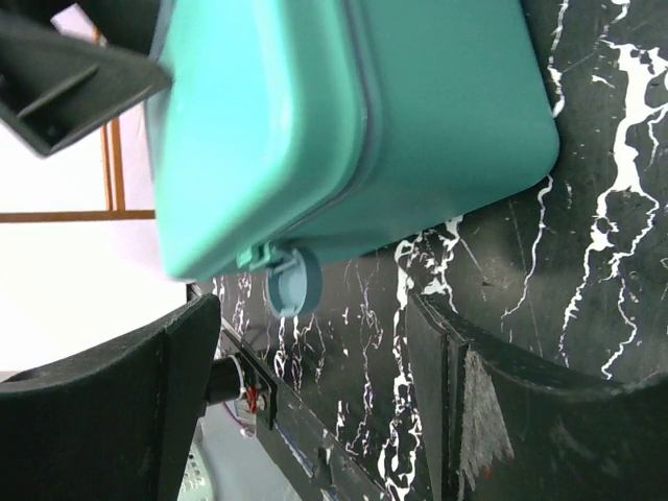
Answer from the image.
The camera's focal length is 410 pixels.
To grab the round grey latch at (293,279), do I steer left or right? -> left
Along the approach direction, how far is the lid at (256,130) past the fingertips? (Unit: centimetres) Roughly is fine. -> 4 centimetres
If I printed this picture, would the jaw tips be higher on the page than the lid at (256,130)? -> no
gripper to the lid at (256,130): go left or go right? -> left
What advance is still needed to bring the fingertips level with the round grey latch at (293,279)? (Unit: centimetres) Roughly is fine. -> 4 centimetres
